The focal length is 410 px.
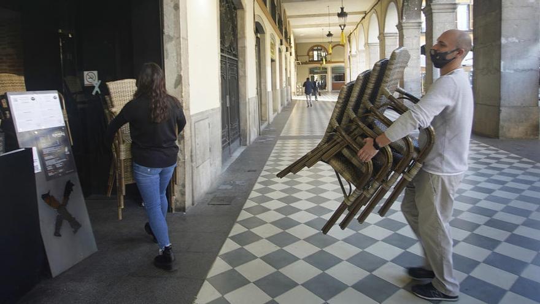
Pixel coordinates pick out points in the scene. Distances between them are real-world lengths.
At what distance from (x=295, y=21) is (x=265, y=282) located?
24372 mm

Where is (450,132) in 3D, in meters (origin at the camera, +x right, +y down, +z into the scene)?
(1.02, -0.11, 2.31)

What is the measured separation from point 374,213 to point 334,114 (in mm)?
1888

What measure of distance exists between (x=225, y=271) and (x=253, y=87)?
723 centimetres

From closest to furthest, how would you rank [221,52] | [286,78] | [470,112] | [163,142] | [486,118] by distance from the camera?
[470,112]
[163,142]
[221,52]
[486,118]
[286,78]

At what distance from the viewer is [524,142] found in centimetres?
782

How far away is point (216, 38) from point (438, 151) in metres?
4.16

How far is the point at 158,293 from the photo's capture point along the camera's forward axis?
103 inches

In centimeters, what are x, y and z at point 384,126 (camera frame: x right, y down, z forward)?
(71, -16, 253)

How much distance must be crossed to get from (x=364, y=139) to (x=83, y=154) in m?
3.53

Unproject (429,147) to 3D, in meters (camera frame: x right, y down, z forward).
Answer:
(0.89, -0.03, 2.29)

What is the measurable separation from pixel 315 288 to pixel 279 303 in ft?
0.99

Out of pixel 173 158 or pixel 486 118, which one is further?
pixel 486 118

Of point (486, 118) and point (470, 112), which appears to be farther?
point (486, 118)

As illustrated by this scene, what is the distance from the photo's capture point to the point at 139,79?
279 cm

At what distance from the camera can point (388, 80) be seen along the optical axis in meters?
2.29

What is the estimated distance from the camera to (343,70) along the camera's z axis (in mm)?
44969

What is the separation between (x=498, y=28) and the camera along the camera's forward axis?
8.16 metres

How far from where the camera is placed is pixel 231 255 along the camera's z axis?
125 inches

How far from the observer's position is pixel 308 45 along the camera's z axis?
42781 millimetres

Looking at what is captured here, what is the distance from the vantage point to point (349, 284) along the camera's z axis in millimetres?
2680

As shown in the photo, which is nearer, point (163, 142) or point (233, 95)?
point (163, 142)

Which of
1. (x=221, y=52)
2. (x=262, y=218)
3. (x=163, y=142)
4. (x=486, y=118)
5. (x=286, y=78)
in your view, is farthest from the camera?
(x=286, y=78)
